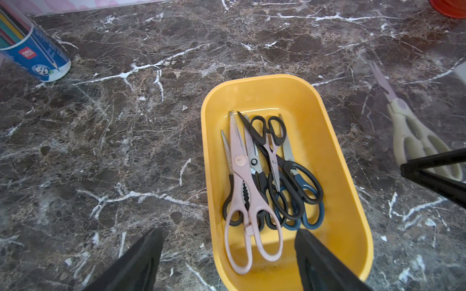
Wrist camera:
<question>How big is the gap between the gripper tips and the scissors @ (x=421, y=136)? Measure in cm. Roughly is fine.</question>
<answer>That's about 37 centimetres.</answer>
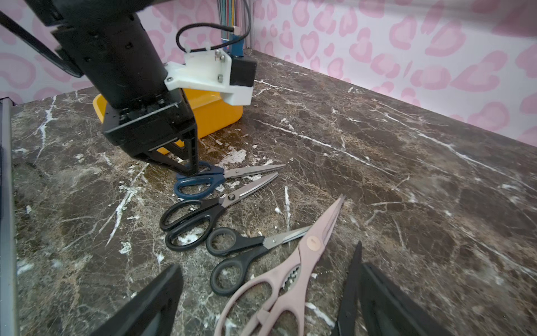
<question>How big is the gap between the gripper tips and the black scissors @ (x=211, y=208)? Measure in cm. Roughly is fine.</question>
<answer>That's about 16 centimetres.</answer>
